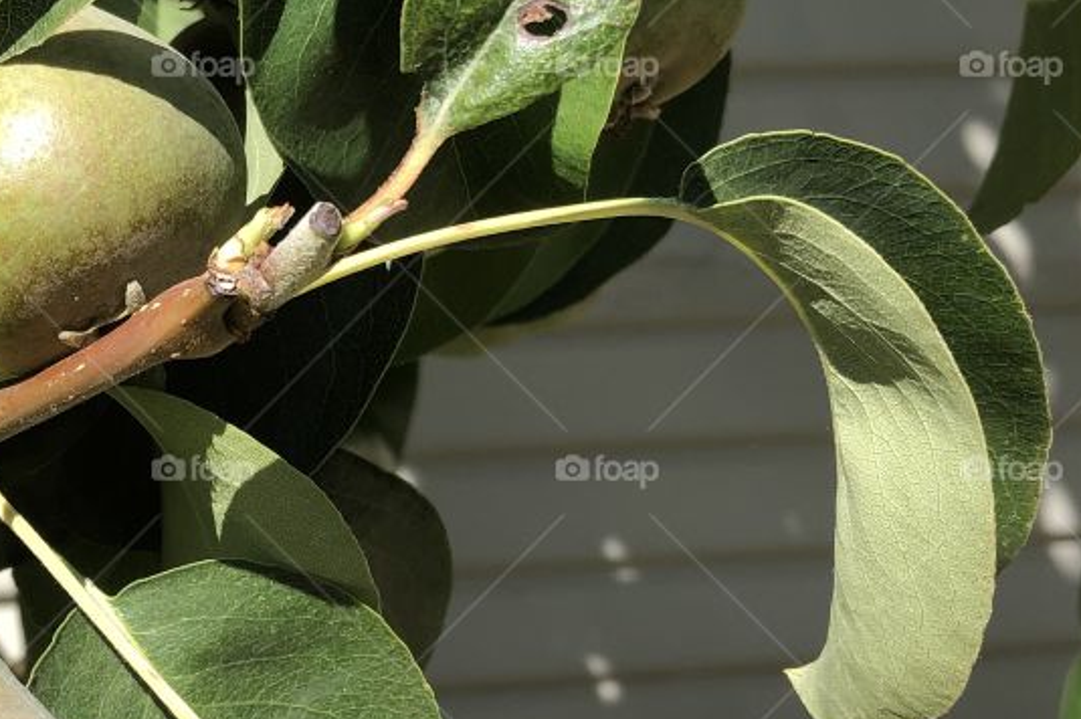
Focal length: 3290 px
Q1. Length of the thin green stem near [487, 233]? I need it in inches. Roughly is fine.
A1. approx. 2 inches

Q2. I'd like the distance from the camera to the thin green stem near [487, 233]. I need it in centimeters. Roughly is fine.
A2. approx. 44 centimeters

